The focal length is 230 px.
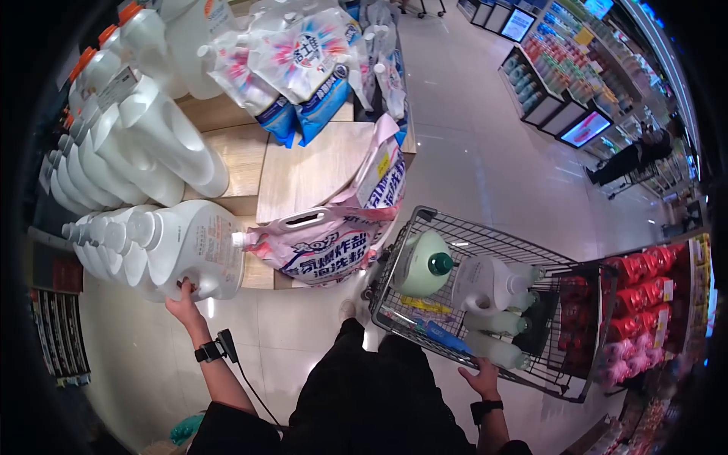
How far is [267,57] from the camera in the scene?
28.8 cm

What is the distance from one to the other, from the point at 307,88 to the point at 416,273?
525 mm

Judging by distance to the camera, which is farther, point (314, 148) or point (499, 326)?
point (499, 326)

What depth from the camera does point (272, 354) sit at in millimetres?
1236

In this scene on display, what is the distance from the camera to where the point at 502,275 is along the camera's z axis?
67.6cm

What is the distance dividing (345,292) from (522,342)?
0.981 meters

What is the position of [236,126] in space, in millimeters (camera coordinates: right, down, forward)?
(-364, -288, 479)

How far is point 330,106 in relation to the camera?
0.453 meters

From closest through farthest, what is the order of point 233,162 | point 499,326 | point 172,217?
point 172,217, point 233,162, point 499,326

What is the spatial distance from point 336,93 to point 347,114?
0.211ft

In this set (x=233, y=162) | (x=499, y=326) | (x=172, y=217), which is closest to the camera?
(x=172, y=217)

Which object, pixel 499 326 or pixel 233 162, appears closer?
pixel 233 162

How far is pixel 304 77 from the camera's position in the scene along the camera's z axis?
1.206 feet

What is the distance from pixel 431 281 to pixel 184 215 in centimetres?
60.9

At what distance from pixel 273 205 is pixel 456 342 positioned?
73.6 cm

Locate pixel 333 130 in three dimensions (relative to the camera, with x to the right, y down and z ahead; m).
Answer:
(-0.098, -0.245, 0.493)

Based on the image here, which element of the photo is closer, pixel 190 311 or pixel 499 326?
pixel 190 311

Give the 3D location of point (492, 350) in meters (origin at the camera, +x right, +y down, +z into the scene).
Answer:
(0.416, 0.403, 0.682)

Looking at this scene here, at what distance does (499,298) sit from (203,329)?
2.612 ft

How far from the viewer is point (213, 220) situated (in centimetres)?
40.3

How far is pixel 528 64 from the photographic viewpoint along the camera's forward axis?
1609mm

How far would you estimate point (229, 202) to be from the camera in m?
0.513

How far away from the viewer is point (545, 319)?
27.15 inches
